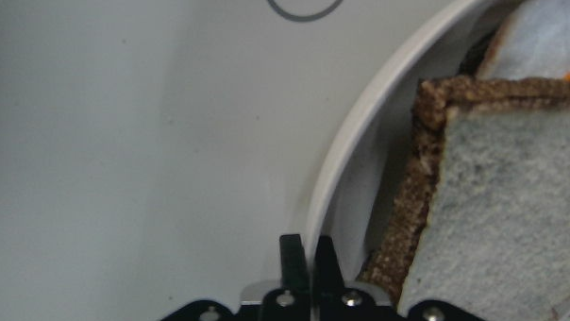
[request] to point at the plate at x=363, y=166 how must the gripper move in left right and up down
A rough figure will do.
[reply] Slide 24 mm to the right and 33 mm up.
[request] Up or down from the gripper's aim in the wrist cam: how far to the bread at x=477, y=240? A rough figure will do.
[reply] You need 12 mm up.
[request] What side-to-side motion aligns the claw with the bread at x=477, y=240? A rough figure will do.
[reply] Maybe 60 mm to the right.
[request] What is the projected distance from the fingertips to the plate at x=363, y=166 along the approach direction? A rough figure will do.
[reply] About 16 mm.
